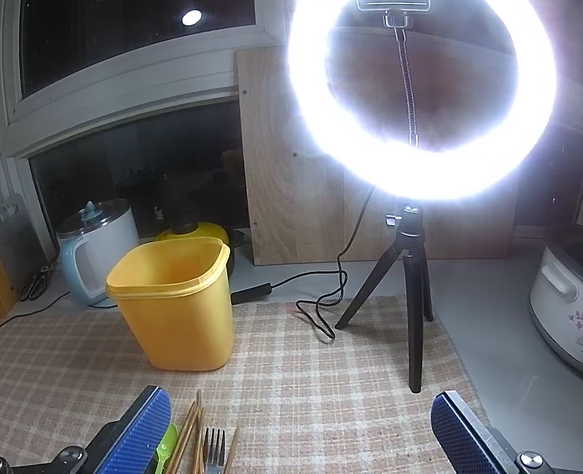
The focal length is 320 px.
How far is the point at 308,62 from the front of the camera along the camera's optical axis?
0.30m

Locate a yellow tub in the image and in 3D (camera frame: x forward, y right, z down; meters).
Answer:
[174, 296], at (0.305, -0.119, 0.057)

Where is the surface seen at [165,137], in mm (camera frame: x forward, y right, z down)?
(639, -270, -226)

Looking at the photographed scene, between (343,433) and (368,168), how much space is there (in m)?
0.28

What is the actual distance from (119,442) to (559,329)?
498 mm

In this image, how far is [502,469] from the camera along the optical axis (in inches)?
1.97

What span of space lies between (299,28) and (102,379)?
50.3 cm

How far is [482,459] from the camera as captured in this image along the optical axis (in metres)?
0.06

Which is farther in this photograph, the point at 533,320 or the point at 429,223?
the point at 429,223

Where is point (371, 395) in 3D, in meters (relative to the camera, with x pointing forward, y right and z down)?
(0.326, 0.093, 0.179)

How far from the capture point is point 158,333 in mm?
341

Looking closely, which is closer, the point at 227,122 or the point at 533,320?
the point at 533,320

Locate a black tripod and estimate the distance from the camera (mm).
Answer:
(415, 299), 324 mm

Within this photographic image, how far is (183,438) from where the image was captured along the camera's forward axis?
27.6 cm

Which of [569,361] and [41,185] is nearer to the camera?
[569,361]

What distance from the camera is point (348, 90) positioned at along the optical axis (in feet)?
1.69

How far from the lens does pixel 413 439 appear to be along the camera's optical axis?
10.44 inches

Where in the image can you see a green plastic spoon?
[163,452]

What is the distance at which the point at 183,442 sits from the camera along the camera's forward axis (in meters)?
0.27

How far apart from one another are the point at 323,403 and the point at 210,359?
149 mm

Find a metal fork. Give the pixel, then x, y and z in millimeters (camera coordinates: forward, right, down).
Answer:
(214, 455), at (263, -82, 218)
